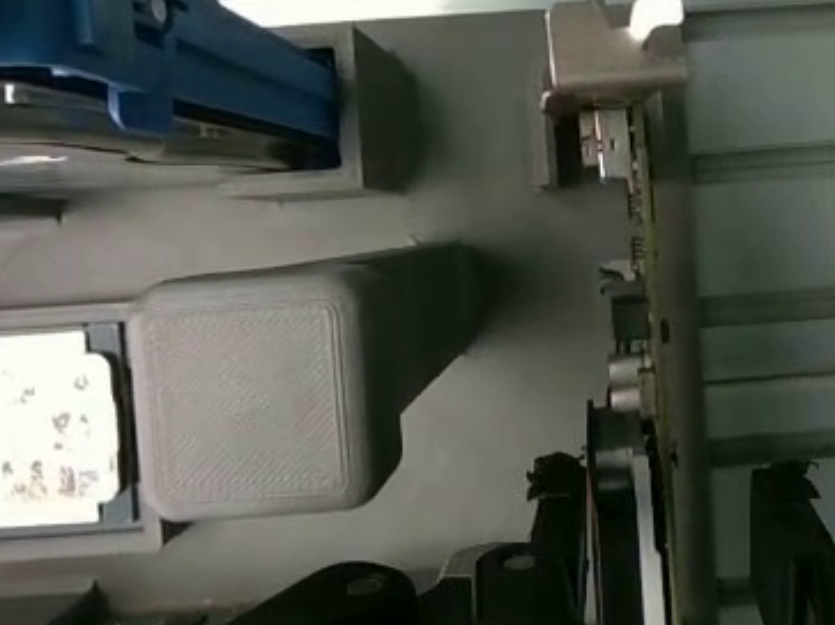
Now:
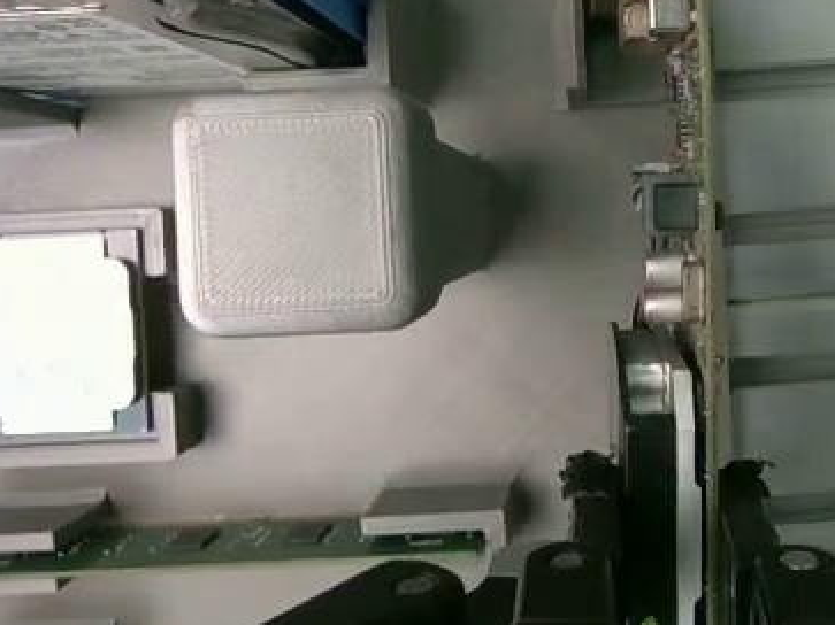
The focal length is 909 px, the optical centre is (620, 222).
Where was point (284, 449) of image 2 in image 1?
[267, 532]
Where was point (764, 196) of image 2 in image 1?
[741, 277]
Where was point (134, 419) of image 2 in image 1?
[120, 510]
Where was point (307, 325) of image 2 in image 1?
[262, 513]
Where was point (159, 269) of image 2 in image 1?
hidden
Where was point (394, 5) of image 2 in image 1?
[367, 100]
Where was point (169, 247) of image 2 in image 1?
hidden
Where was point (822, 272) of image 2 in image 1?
[801, 353]
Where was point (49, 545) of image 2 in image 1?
out of view
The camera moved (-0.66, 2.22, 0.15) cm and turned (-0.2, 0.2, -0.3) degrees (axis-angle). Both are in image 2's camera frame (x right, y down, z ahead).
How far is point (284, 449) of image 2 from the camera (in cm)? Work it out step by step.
Same point in image 1: (267, 532)
Lens distortion: small
Corrected for the turn = (267, 532) rotated by (0.2, -0.2, 0.3) degrees = (262, 527)
Shift in y = 527 − 449 = 78 px
Pixels from centre = 527 − 222 = 305 px
Depth = (focal length × move down − pixels from centre × move ahead) / shift = (909 × 2.22 − 305 × 0.15) / 78 = (2017.98 − 45.75) / 78 = 1972.23 / 78 = 25.3 cm
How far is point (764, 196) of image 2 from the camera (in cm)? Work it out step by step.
Same point in image 1: (741, 277)
Lens distortion: small
Corrected for the turn = (741, 277) rotated by (0.2, -0.2, 0.3) degrees = (737, 274)
Shift in y = 274 − 196 = 78 px
Pixels from centre = 274 − 222 = 52 px
Depth = (focal length × move down − pixels from centre × move ahead) / shift = (909 × 2.22 − 52 × 0.15) / 78 = (2017.98 − 7.8) / 78 = 2010.18 / 78 = 25.8 cm
